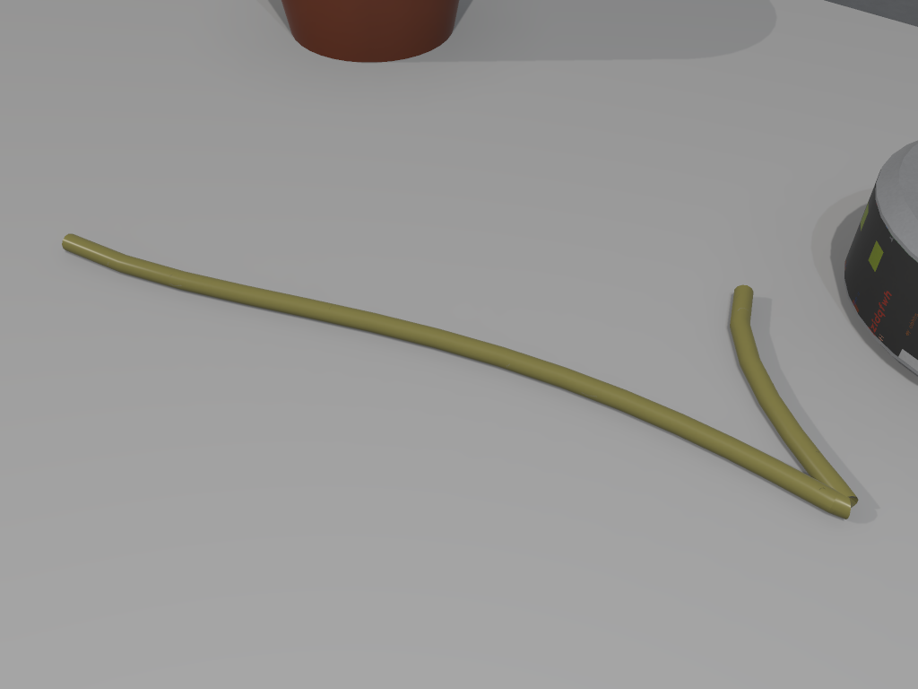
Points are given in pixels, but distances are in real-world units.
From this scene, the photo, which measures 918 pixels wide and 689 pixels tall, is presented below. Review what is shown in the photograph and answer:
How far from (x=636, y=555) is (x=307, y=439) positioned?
0.08 m

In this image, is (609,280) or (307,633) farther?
(609,280)

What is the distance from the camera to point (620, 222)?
27.0 cm

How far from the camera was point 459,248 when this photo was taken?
260 millimetres

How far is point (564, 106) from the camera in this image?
0.32 meters

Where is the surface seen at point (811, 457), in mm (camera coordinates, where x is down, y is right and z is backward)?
(25, 77, -200)

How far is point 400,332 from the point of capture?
22.9 cm

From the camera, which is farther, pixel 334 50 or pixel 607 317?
pixel 334 50

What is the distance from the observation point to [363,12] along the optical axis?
32.2 cm

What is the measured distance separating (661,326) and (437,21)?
0.16 meters

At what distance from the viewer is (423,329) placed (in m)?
0.23

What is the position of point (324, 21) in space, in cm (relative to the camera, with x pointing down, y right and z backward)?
(-11.6, -4.8, -32.9)

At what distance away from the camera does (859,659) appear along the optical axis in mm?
172

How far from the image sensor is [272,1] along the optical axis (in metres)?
0.38

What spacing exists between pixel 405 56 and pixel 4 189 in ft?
0.48

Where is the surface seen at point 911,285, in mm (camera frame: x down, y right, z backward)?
(-14, 105, -213)

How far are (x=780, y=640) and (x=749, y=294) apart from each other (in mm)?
96

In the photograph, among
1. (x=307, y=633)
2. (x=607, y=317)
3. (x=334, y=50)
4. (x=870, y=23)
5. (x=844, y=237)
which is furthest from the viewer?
(x=870, y=23)

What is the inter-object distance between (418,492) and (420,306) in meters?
0.06

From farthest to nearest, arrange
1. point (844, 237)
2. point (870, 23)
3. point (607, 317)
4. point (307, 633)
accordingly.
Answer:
1. point (870, 23)
2. point (844, 237)
3. point (607, 317)
4. point (307, 633)

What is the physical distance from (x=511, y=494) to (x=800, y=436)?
66 millimetres

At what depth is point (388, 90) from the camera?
0.33 m
